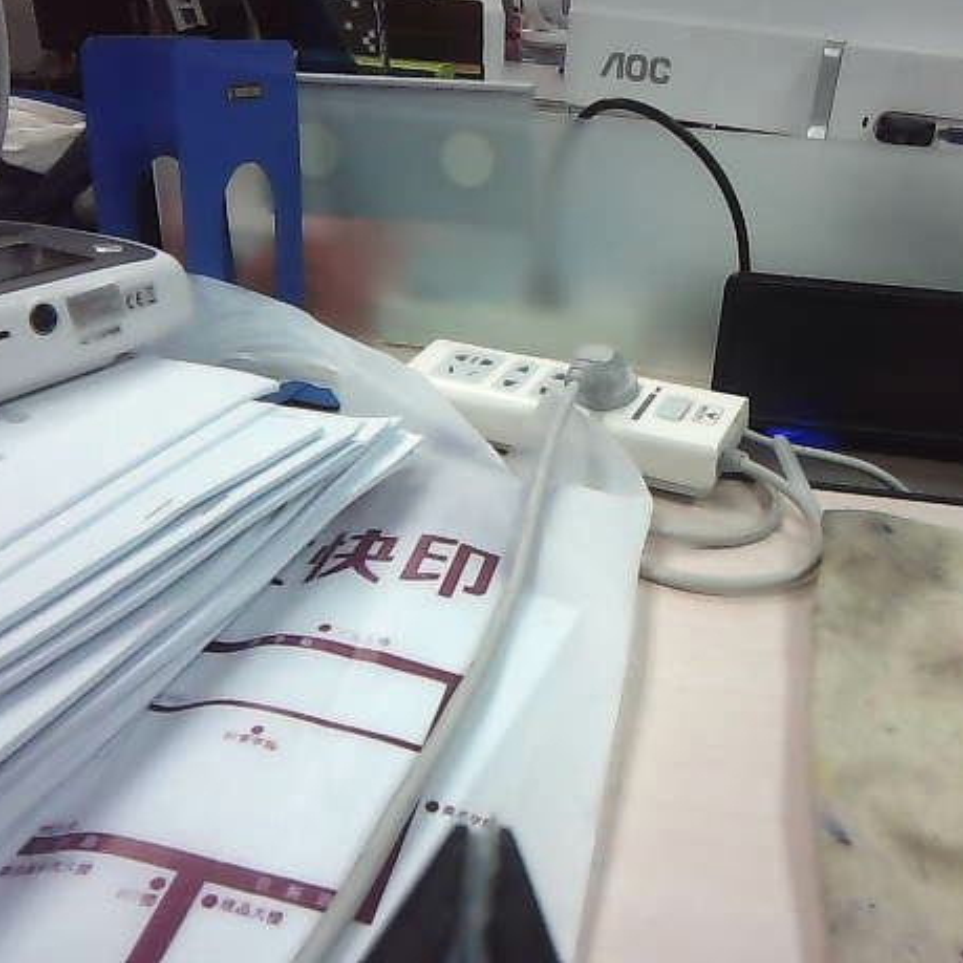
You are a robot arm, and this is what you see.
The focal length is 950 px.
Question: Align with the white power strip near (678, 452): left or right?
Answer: Confirmed: right.

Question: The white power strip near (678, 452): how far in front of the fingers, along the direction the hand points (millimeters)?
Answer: Looks like 366 mm.

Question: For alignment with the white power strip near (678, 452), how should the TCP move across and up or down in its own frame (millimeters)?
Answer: Shift 60 mm right and 153 mm down.

